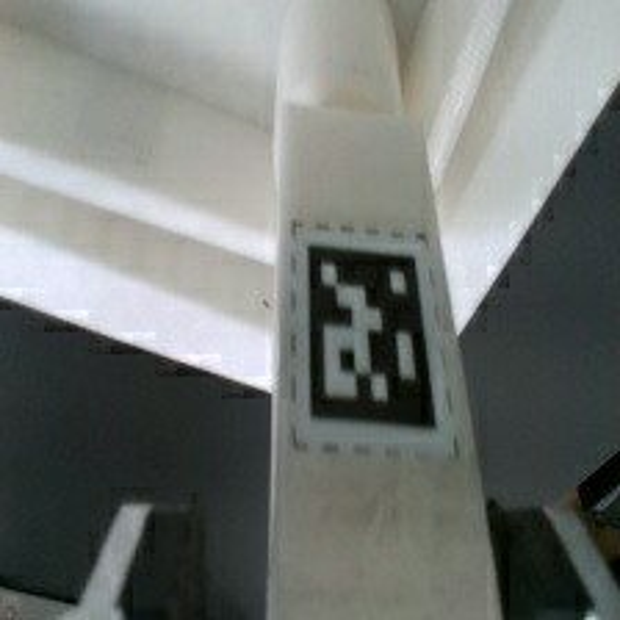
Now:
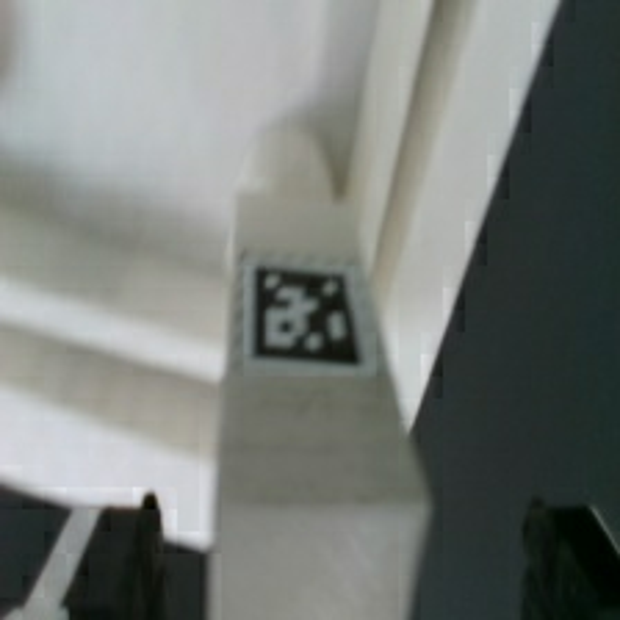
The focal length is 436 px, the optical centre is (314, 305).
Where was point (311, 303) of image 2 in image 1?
[376, 315]
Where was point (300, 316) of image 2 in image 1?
[364, 340]
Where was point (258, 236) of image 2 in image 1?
[313, 188]
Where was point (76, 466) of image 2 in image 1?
[116, 318]
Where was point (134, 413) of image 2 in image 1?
[172, 274]
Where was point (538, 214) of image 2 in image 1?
out of view
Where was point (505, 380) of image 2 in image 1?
[570, 255]
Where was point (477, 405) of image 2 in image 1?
[535, 275]
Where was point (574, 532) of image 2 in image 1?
on the gripper
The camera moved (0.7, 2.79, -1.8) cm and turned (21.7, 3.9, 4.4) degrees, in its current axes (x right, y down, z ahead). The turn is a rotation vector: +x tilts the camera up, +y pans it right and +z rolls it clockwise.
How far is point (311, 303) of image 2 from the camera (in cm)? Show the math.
In image 1: (376, 315)
Lens distortion: small
Corrected for the turn = (376, 315) rotated by (-21.7, -3.9, -4.4) degrees = (357, 485)
Parallax in y = 485 - 303 = 182 px
Pixels from centre = 485 - 305 = 180 px
Depth = (focal length · move down - pixels from centre · move ahead) / parallax = (436 · 2.79 - 180 · (-1.8)) / 182 = (1216.44 - (-324)) / 182 = 1540.44 / 182 = 8.5 cm
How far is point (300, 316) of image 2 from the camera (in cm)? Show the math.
In image 1: (364, 340)
Lens distortion: small, but non-square pixels can throw off triangulation
Depth by eye ≈ 8.5 cm
